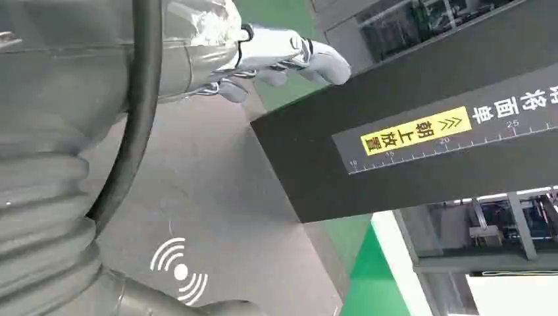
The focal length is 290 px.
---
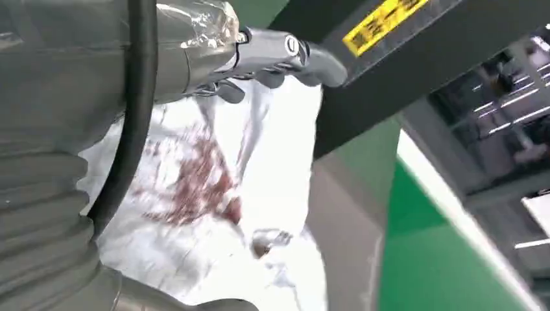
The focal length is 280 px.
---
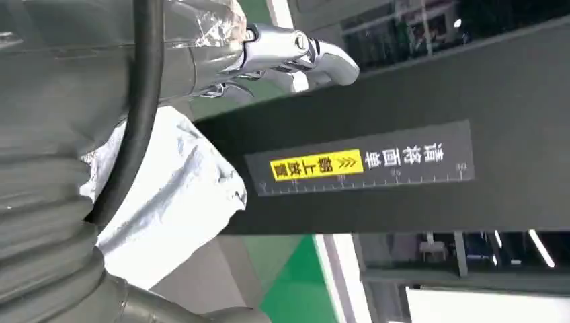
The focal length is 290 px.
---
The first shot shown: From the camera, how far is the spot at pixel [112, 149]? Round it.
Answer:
The depth is 25 cm.
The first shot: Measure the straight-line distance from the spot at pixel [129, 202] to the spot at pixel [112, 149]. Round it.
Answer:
About 5 cm, straight-line.
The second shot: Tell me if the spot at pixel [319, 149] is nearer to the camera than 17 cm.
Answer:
no
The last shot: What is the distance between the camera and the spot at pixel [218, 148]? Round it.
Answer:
It's 40 cm away.
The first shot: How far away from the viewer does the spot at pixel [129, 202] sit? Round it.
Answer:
26 cm from the camera.
